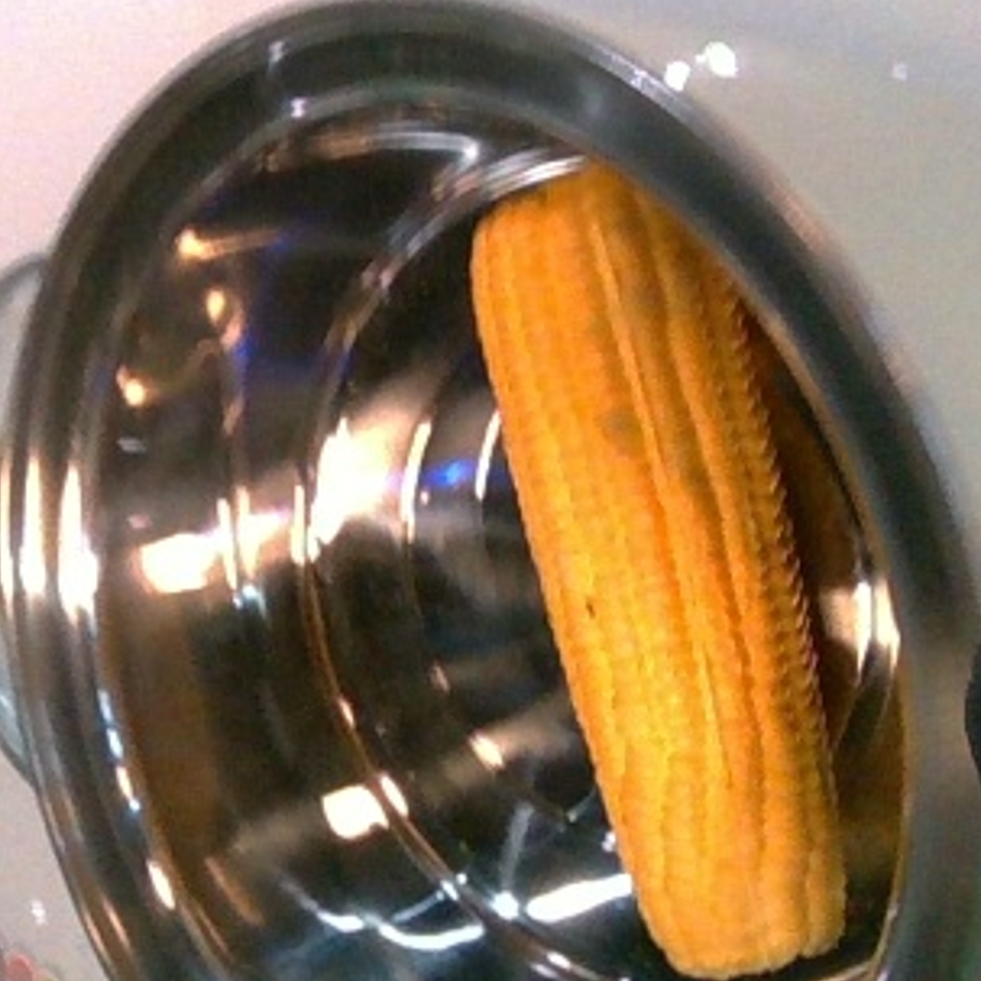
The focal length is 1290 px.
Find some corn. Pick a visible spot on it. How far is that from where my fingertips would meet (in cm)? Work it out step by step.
Where the fingertips would meet: at (432, 661), depth ≈ 10.0 cm
Corn: at (613, 331), depth ≈ 24.8 cm
Ahead = object depth − fingertip depth = 24.8 − 10.0 = 14.8 cm
Right of the fingertips ≈ 4.6 cm
Down from the fingertips ≈ -3.0 cm
Distance = √(ahead² + right² + down²) = √(14.8² + 4.6² + (-3.0)²) = 15.8 cm
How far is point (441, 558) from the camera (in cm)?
36.1
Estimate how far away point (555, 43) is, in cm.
21.4
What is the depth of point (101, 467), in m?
0.338
